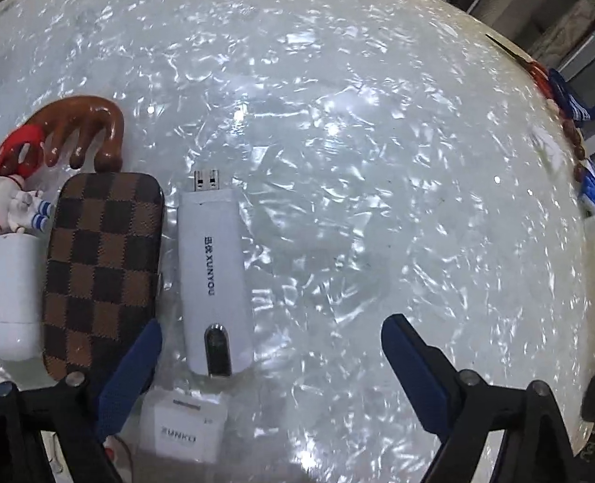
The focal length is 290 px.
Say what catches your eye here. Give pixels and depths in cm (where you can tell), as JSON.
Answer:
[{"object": "small white charger block", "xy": [182, 432], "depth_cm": 10.3}, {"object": "small figurine", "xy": [7, 208]}, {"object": "brown wooden comb", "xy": [83, 133], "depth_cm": 11.1}]

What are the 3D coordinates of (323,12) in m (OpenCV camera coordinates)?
(0.026, -0.190, 0.185)

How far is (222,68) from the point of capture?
0.152 meters

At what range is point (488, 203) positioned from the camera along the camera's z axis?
164mm

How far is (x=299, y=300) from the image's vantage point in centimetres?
12.7

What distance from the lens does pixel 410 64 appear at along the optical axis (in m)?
0.184

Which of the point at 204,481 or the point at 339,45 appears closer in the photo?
the point at 204,481

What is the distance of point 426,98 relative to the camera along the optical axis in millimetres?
176

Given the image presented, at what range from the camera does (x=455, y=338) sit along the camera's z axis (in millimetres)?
137

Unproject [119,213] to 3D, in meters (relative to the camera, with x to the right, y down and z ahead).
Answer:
(-0.070, -0.011, 0.099)

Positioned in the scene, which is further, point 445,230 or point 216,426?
point 445,230

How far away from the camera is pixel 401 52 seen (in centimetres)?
18.6

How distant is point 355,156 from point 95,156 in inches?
5.19

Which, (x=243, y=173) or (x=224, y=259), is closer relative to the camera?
(x=224, y=259)

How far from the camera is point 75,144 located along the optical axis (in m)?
0.118

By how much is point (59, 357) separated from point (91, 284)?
0.115ft

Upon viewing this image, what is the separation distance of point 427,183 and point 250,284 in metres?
0.115

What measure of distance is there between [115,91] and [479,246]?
0.801ft
